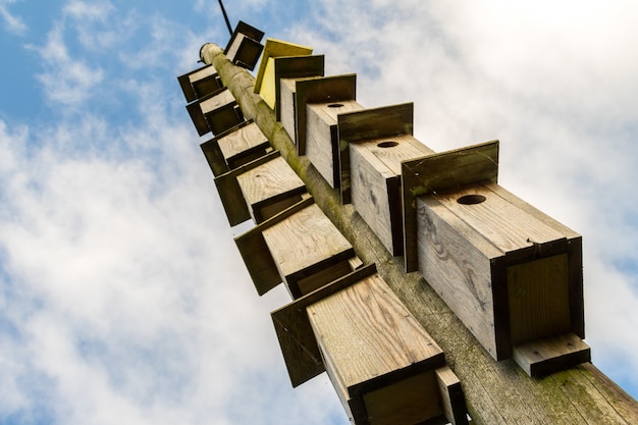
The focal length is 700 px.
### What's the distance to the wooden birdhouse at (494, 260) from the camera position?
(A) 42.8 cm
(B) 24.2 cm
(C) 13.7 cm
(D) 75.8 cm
(D)

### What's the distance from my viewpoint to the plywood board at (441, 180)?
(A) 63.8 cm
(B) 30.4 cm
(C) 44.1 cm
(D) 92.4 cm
(D)

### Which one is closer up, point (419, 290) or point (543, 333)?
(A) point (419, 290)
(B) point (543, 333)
(B)

